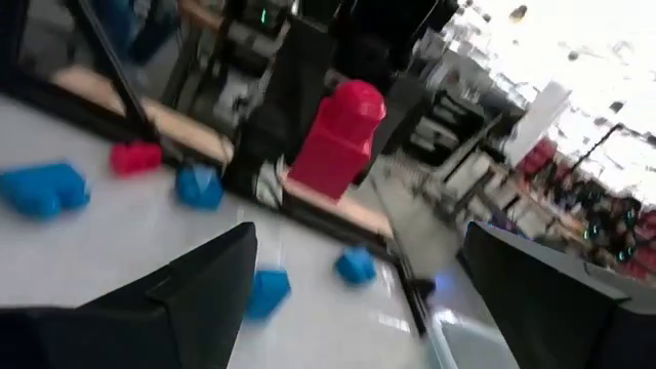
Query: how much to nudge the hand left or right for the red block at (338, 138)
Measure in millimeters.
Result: left 5 mm
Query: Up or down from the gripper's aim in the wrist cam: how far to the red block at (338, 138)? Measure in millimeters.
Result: up 24 mm
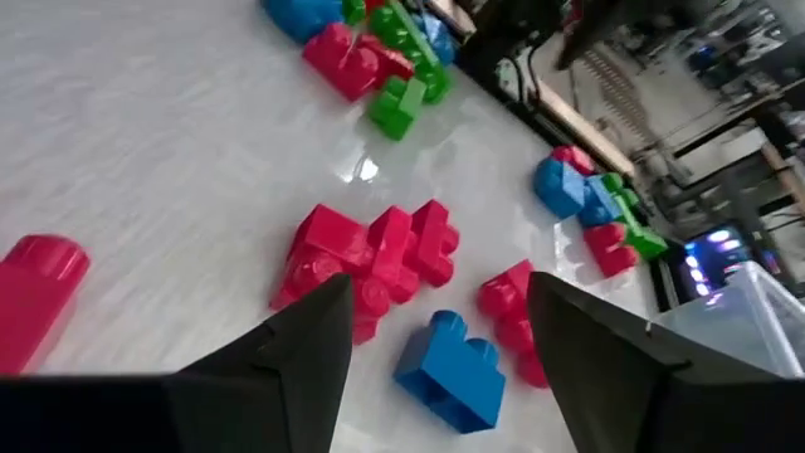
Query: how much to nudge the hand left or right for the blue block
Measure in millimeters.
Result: right 23 mm
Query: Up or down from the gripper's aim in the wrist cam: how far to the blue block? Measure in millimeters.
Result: down 114 mm
